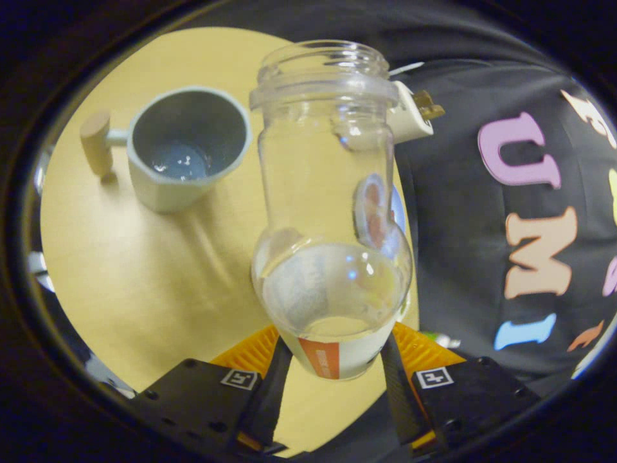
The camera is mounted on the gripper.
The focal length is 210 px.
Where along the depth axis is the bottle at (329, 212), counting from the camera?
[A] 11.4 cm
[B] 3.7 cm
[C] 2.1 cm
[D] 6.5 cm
D
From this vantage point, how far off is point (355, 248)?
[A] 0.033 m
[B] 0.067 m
B
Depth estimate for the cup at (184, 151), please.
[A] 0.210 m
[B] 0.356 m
A
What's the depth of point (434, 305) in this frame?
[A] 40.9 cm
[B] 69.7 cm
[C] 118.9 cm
B
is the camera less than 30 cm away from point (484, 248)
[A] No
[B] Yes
A
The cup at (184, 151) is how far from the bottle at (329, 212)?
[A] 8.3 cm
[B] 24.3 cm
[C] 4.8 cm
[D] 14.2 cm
B
